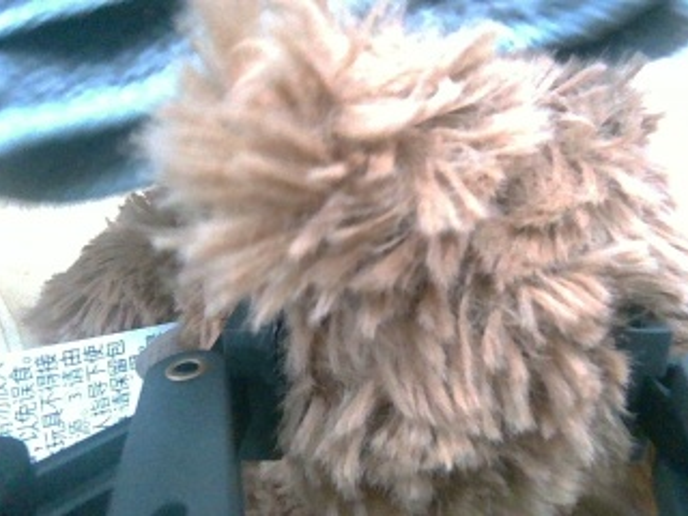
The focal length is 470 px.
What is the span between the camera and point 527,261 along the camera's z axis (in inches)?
2.60

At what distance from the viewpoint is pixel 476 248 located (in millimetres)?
66

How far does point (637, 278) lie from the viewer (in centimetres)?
6.8

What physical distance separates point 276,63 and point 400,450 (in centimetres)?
6.0

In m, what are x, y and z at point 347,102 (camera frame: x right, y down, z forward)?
(0.001, -0.023, 0.068)

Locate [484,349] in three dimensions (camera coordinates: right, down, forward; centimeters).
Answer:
(2.0, 1.3, 6.6)

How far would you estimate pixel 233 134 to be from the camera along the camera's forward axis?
0.234ft

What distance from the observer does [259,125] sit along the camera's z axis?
7.0 cm

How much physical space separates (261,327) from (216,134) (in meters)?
0.03

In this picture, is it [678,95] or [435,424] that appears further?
[678,95]

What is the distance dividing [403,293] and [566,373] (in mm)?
26

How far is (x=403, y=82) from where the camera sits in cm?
6.9

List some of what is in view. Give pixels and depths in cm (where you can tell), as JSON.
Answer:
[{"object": "white printed tag", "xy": [24, 400]}, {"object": "furry brown limb", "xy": [413, 267], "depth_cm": 6.6}]

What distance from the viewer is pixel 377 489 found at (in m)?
0.07

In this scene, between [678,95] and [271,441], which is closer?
[271,441]

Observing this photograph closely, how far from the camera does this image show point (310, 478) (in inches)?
2.97
